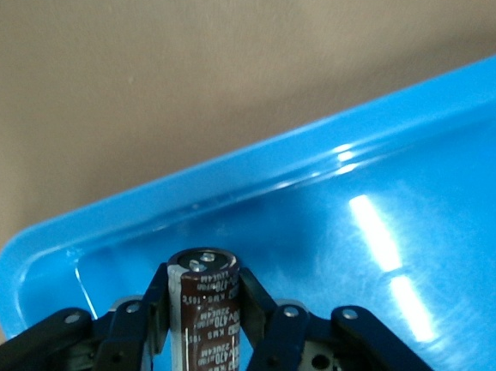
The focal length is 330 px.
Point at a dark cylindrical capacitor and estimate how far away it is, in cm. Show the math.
Position in the image: (204, 302)
Edges: (171, 310), (238, 309)
Span in pixels = sqrt((238 - 171)^2 + (310 - 309)^2) = 67 px
Physical span: about 2.7 cm
Distance from the camera = focal length * physical span / span in pixels = 330 * 2.7 / 67 = 13.3 cm
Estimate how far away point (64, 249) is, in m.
0.140
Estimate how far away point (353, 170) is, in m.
0.145
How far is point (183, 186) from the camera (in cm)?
12.5
